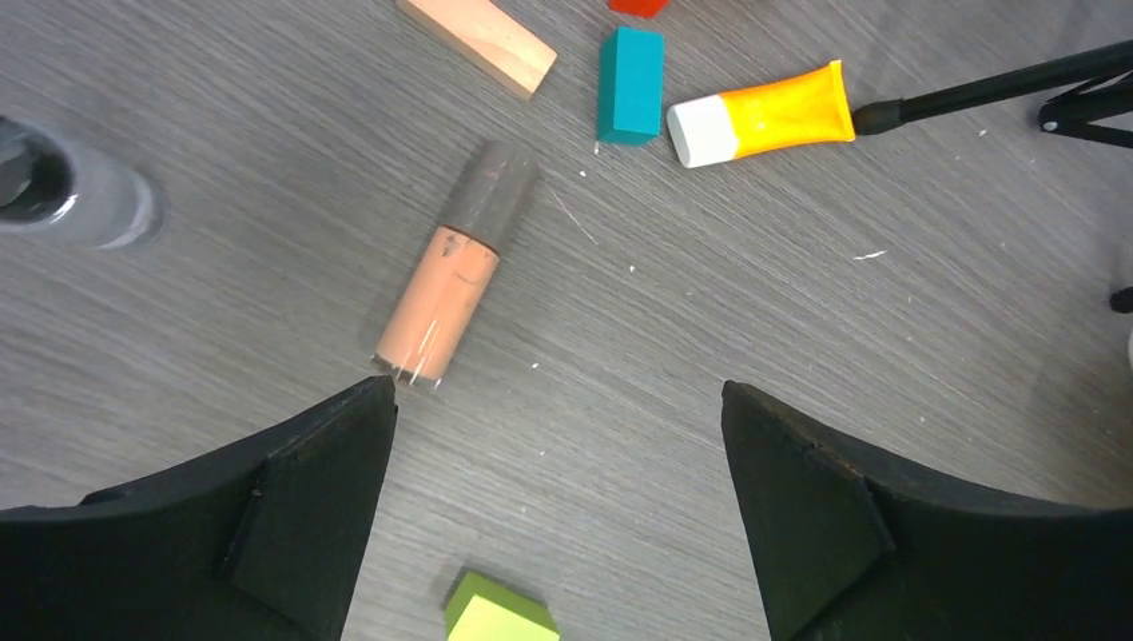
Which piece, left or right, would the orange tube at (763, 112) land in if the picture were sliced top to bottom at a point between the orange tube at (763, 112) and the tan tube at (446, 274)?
right
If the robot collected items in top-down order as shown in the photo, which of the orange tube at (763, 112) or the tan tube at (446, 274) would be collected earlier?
the orange tube
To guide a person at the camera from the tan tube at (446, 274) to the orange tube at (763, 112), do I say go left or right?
right
